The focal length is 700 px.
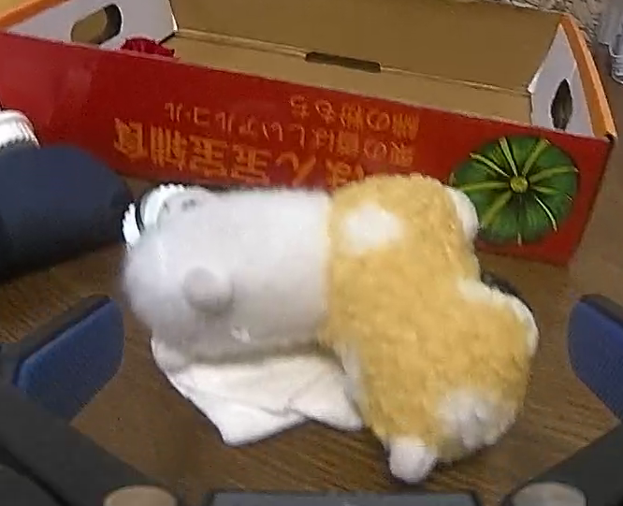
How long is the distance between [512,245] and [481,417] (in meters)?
0.148

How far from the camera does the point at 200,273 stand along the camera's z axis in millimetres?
208

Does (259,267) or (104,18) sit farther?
(104,18)

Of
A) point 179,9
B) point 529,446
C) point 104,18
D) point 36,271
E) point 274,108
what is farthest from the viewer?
point 179,9

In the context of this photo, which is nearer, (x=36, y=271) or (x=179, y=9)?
(x=36, y=271)

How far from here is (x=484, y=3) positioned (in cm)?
47.0

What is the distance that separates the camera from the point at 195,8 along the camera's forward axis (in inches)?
20.84

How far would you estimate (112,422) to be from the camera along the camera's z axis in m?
0.229

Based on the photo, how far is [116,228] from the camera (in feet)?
0.993

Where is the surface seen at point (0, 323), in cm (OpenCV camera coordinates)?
(-12.3, 3.2, 25.9)

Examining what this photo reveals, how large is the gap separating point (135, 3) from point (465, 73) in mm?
254

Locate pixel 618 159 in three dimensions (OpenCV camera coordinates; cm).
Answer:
(20.4, -5.7, 43.1)

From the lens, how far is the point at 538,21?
467 mm

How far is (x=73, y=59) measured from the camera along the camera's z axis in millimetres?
323

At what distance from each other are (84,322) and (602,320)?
0.301 feet

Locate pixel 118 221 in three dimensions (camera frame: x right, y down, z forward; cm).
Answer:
(-8.5, -1.2, 30.2)

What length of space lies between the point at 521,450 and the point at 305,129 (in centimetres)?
16.9

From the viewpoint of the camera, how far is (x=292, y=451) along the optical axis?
0.745 feet

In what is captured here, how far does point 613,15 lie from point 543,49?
0.562 ft

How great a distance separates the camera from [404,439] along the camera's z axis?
0.632 feet

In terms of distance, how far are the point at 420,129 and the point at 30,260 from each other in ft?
0.582

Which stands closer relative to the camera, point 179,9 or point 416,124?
point 416,124

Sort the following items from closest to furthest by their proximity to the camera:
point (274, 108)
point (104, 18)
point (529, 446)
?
point (529, 446) → point (274, 108) → point (104, 18)
